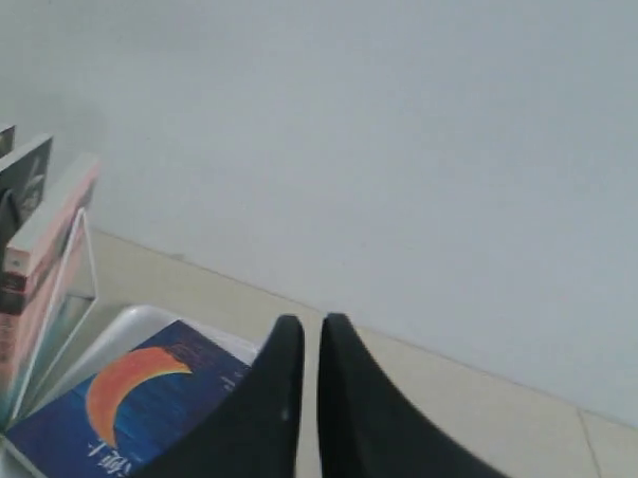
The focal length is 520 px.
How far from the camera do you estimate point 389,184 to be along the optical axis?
612mm

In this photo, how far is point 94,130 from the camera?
0.659 meters

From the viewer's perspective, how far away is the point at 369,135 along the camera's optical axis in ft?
1.920

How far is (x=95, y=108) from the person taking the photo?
642 mm

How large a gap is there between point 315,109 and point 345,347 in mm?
511

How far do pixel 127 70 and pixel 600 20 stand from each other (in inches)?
19.76

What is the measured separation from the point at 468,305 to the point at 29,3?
639 mm

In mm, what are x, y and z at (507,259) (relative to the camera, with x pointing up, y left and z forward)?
(-24, -225, 630)

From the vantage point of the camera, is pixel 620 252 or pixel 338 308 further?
pixel 338 308

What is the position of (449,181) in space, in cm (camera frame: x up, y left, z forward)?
(6.6, -14.8, 59.3)

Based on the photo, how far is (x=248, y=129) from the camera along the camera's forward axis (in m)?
0.614

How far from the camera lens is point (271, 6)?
534 mm

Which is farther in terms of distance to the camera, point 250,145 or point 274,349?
point 250,145

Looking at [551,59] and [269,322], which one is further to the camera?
[269,322]

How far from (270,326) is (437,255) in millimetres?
229

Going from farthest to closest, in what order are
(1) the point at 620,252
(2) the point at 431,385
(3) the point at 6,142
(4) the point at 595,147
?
(2) the point at 431,385 → (1) the point at 620,252 → (4) the point at 595,147 → (3) the point at 6,142

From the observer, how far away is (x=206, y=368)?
0.563m

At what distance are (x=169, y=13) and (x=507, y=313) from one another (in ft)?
1.763

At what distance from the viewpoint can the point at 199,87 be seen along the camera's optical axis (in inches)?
23.62

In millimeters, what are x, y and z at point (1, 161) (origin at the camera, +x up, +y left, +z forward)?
(64, 262, 431)

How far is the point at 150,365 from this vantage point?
0.546 metres

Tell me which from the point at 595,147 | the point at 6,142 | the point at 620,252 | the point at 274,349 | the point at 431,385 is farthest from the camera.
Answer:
the point at 431,385

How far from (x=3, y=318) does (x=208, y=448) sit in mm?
403
